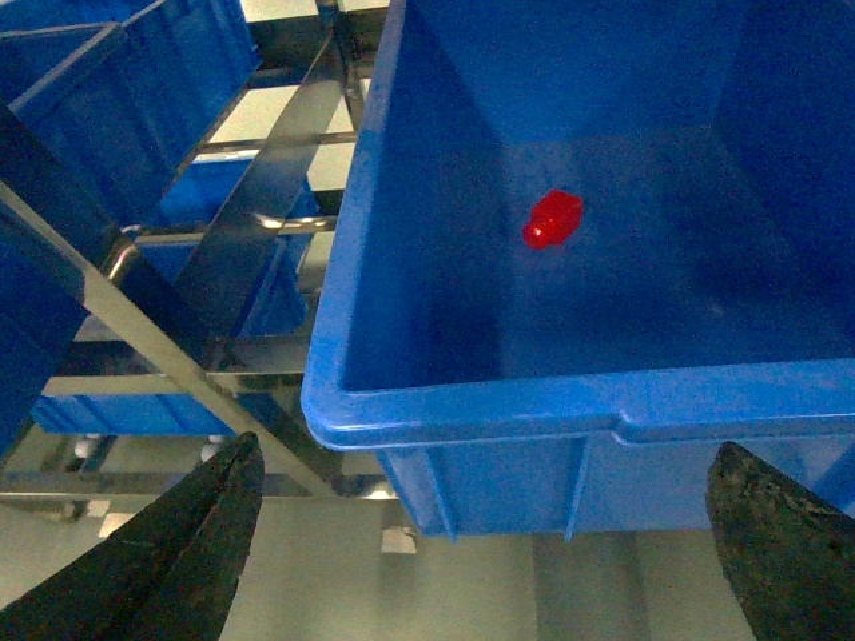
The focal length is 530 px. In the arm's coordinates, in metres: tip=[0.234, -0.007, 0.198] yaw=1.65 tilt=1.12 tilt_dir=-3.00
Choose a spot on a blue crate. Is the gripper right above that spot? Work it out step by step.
Blue crate: at (556, 387)
Going straight down, the gripper lands at: (506, 612)
Error right in the image ≈ 0.025 m
Error up in the image ≈ 0.055 m
Image right, in the arm's axes = (cos(yaw), sin(yaw)) = (cos(1.65), sin(1.65)) = (-0.079, 0.997)
Image up, in the arm's axes = (-sin(yaw), cos(yaw)) = (-0.997, -0.079)
Move = error right × image right + error up × image up = 0.025 × (-0.079, 0.997) + 0.055 × (-0.997, -0.079) = (-0.057, 0.021) m
Target = tip + move = (0.234, -0.007) + (-0.057, 0.021) = (0.177, 0.014) m
Distance to move = √((-0.057)² + 0.021²) = 0.061 m
Lined up (within 0.02 m)? 0.061 ≥ 0.02, so no
